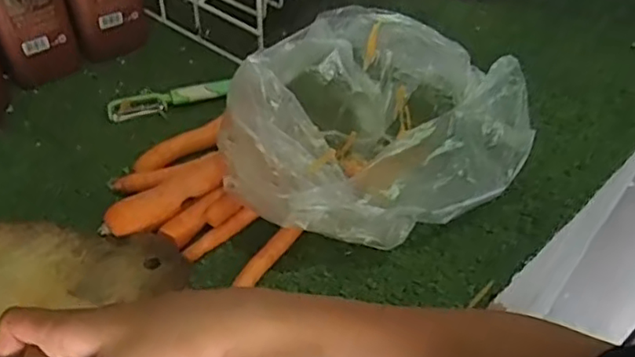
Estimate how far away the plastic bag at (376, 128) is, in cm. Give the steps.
Opposite edges: (220, 128), (534, 128)
Real size ≈ 24.4 cm
Size in pixels = 534 - 220 = 314 px
Focal length ≈ 630 px
Distance = focal length * real size / size in pixels = 630 * 24.4 / 314 = 49.0 cm
